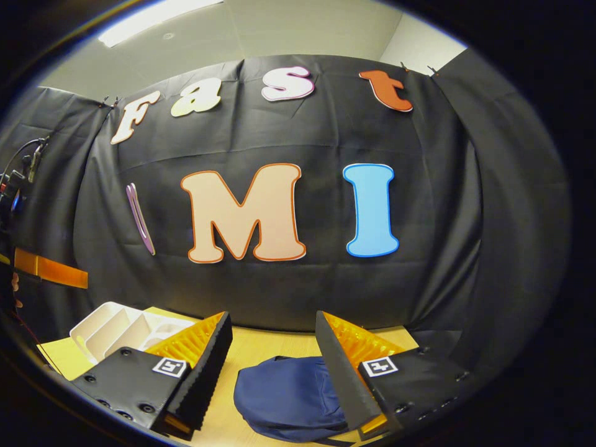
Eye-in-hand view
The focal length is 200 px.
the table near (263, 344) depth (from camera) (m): 0.52
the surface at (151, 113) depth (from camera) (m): 0.55
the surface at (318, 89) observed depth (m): 0.55
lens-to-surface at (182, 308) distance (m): 0.57
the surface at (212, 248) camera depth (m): 0.53
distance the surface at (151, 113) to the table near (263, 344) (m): 1.10
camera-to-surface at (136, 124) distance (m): 0.55
